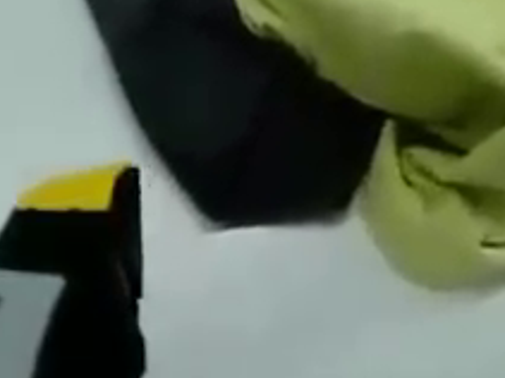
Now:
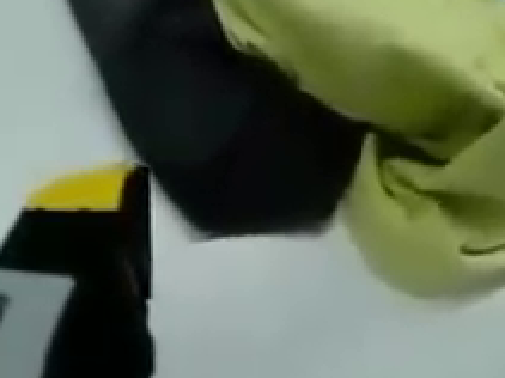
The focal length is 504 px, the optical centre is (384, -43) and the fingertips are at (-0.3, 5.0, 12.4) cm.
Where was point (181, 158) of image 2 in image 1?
[196, 147]
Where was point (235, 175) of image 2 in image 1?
[252, 164]
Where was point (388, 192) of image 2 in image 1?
[407, 182]
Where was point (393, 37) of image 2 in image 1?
[413, 21]
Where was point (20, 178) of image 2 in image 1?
[15, 177]
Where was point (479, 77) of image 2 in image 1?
[503, 64]
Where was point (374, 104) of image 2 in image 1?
[393, 90]
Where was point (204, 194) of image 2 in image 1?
[218, 184]
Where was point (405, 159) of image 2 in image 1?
[425, 147]
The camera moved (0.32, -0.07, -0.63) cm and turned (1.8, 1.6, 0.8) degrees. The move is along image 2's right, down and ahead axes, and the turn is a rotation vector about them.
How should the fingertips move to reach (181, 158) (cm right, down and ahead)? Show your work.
In image 1: (196, 147)
Lens distortion: too large to triangulate
Depth by eye ≈ 17.7 cm
Right of the camera ≈ -8.0 cm
Down from the camera ≈ 8.0 cm
Offset = (right, down, depth) - fingertips = (-8.0, 8.0, 17.7) - (-0.3, 5.0, 12.4) = (-7.7, 3.0, 5.3) cm
Between the fingers? no
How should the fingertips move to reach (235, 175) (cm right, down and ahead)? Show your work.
In image 1: (252, 164)
Lens distortion: too large to triangulate
Depth by eye ≈ 18.2 cm
Right of the camera ≈ -6.0 cm
Down from the camera ≈ 8.8 cm
Offset = (right, down, depth) - fingertips = (-6.0, 8.8, 18.2) - (-0.3, 5.0, 12.4) = (-5.7, 3.8, 5.8) cm
Between the fingers? no
